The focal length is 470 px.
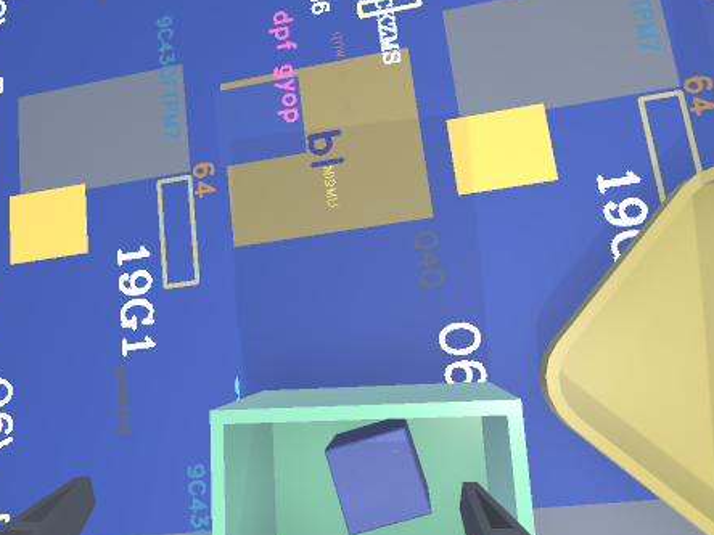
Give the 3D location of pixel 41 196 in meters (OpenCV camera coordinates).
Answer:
(-0.216, -0.048, 0.314)

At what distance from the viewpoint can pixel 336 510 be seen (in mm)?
262

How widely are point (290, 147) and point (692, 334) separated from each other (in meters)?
0.251

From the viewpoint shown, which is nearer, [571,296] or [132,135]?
[571,296]

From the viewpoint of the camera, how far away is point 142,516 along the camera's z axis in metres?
0.275

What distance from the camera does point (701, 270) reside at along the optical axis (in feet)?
0.857

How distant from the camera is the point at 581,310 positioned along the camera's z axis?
0.844ft

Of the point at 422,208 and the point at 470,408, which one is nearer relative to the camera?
the point at 470,408

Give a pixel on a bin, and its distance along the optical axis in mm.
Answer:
[296,495], 265 mm

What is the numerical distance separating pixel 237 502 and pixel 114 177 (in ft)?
0.730

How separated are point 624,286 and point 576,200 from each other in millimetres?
55

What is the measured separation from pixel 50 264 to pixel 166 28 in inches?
7.05

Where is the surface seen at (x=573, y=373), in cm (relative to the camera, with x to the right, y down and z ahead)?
(11.7, 5.8, 26.0)

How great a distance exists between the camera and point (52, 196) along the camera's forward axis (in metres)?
0.313

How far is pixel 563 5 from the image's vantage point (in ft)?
0.966

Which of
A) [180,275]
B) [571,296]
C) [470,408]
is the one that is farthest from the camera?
[180,275]

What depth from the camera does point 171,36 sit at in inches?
12.63

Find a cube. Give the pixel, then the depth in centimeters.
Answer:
(378, 476), 22.3 centimeters

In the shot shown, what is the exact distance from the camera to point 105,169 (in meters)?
0.311
